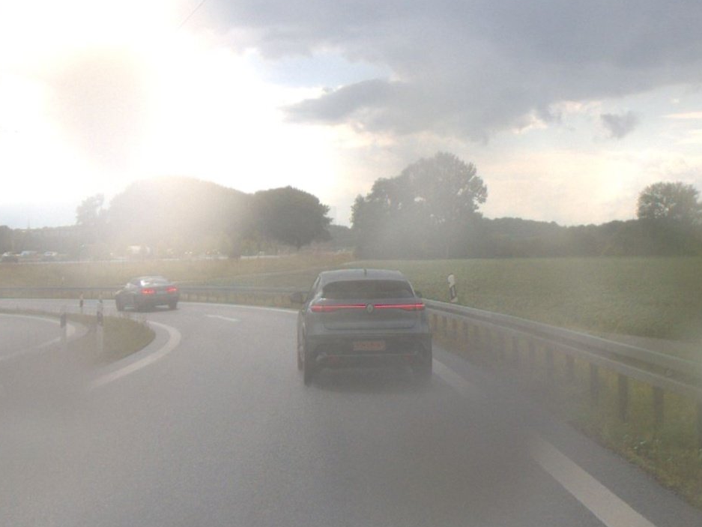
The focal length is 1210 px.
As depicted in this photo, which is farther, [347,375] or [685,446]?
[347,375]

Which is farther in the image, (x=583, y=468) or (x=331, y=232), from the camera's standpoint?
(x=331, y=232)

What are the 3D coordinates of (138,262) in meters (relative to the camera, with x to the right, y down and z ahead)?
(-4.40, -0.01, 25.10)

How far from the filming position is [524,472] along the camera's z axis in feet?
30.0

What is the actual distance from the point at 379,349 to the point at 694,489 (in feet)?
23.5

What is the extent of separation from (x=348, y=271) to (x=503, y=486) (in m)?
7.18

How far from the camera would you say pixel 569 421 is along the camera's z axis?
1194cm

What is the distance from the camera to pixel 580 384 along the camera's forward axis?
15343 millimetres

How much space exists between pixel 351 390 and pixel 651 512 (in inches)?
312

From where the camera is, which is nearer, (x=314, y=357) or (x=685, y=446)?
(x=685, y=446)

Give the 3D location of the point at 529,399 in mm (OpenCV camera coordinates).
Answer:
(2118, 1543, 14321)

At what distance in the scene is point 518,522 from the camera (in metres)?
7.30

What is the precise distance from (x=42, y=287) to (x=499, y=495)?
59.7ft

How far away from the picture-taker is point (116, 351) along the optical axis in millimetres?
25231

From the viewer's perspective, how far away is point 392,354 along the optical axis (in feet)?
50.4

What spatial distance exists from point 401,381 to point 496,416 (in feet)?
10.0

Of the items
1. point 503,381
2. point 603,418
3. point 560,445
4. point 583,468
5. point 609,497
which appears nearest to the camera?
point 609,497

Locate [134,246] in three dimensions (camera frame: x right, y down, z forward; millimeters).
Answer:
(-4541, -342, 25379)

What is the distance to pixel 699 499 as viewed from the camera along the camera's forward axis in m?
8.20

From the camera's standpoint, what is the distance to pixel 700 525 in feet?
23.6

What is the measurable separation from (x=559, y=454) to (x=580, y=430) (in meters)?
1.51

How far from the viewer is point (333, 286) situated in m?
15.4

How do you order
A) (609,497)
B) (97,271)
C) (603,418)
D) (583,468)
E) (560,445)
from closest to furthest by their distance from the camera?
(609,497) < (583,468) < (560,445) < (603,418) < (97,271)
